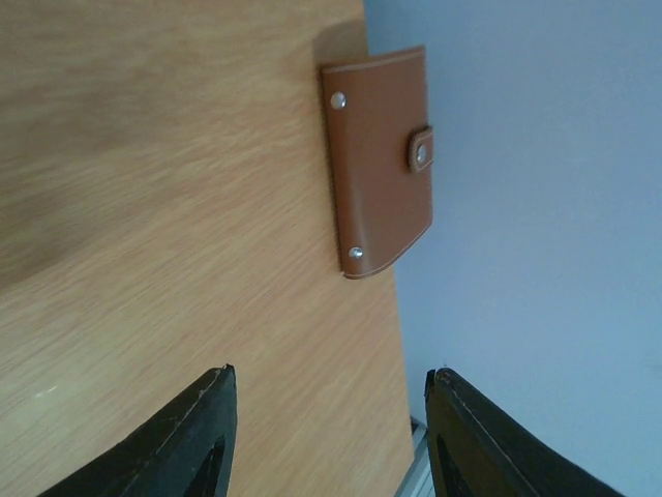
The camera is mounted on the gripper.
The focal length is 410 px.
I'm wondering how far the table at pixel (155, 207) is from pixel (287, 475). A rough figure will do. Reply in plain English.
The estimated distance from the table at pixel (155, 207) to pixel (287, 475) is 16 centimeters.
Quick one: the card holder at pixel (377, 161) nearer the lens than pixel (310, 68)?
No
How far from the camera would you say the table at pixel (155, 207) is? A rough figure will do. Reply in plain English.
From the lens, the table at pixel (155, 207) is about 13 centimeters away.
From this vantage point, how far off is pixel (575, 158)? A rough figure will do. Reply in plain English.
In this image, the depth of pixel (575, 158) is roughly 21 centimeters.
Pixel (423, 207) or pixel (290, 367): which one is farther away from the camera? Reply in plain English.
Measured from the camera, the farther of pixel (423, 207) and pixel (290, 367) is pixel (423, 207).
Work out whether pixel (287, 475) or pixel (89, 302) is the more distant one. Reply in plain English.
Of pixel (287, 475) and pixel (89, 302), the more distant from the viewpoint is pixel (287, 475).
